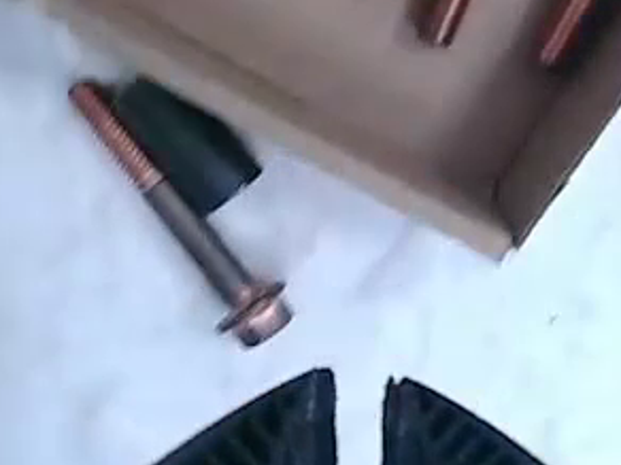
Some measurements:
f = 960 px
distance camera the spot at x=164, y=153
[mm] 220 mm
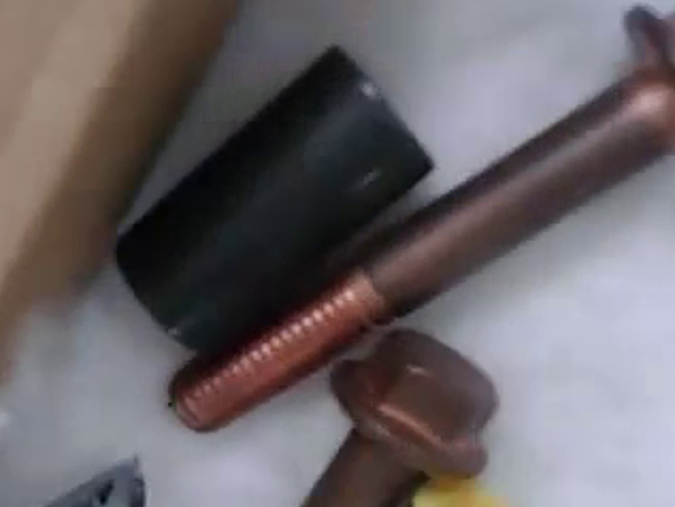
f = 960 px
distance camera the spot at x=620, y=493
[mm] 133 mm
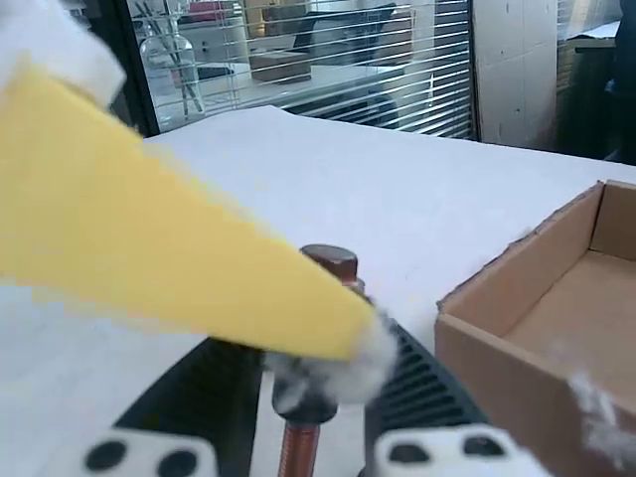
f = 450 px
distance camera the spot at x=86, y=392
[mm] 203 mm
